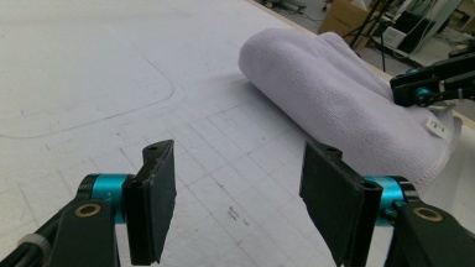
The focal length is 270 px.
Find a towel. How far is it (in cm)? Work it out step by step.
Location: (334, 93)
Edges: (248, 39), (444, 166)
Span in the image = √((444 − 248)² + (166 − 39)²) = 234 px
True span ≈ 18.4 cm
Distance = focal length × true span ÷ span in the image = 270 × 18.4 ÷ 234 = 21.2 cm
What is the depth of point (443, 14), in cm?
272.0
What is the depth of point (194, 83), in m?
0.262
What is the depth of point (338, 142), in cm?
21.3
